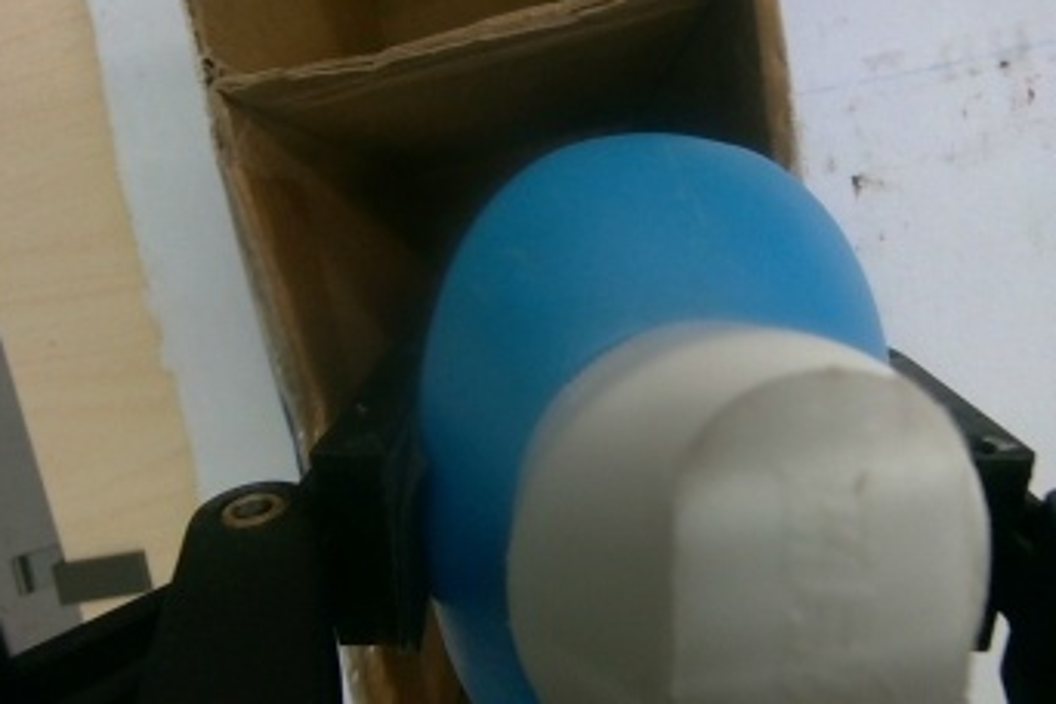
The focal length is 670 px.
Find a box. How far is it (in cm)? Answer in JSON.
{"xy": [406, 75], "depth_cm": 12.6}
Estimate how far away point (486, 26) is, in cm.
11.5
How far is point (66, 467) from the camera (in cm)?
31.1
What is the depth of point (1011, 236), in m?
0.282
